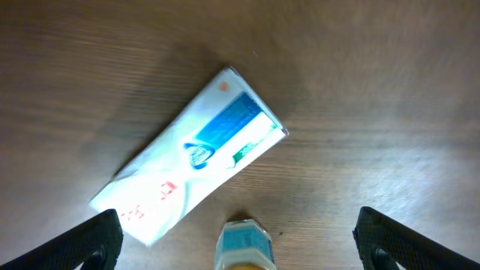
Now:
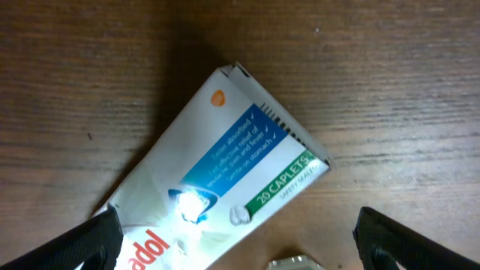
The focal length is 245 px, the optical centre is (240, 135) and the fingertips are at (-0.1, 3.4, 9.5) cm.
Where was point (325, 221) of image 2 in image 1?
[268, 191]
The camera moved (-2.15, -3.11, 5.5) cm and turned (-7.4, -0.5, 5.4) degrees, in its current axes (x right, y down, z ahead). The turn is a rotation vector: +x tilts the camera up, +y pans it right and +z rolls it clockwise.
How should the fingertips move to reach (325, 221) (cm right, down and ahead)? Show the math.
Same point in image 1: (268, 191)
Lens distortion: small
With the camera's turn undone = (268, 191) rotated by (7.4, 0.5, -5.4) degrees = (273, 156)
Parallax in y = 156 − 221 = -65 px
Pixels from centre = 156 − 135 = 21 px
Depth = (focal length × move down − pixels from centre × move ahead) / parallax = (245 × (-3.11) − 21 × 5.5) / (-65) = (-761.95 − 115.5) / (-65) = -877.45 / (-65) = 13.5 cm
Right of the camera = (x − centre x) × depth / focal length = (325 − 240) × 13.5 / 245 = 4.7 cm
Down from the camera = (y − centre y) × depth / focal length = (221 − 135) × 13.5 / 245 = 4.7 cm
From the fingertips = (right, down, depth) − fingertips = (4.7, 4.7, 13.5) − (-0.1, 3.4, 9.5) = (4.8, 1.3, 4.0) cm
Between the fingers? no
